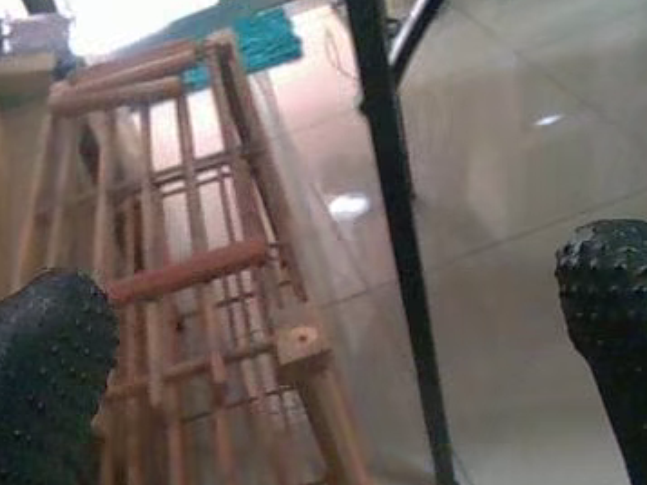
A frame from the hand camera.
- What's the z-distance of the spot at (633, 230) from the camera in centimetres?
- Maybe 9.1 centimetres.
- What's the z-distance of the spot at (263, 272) from the camera in centimetres?
- Maybe 55.5 centimetres.
- What's the z-distance of the spot at (263, 281) from the camera in centimetres?
- Maybe 54.6 centimetres.
- What's the z-distance of the spot at (22, 84) from the camera in centimetres?
- Maybe 94.2 centimetres.
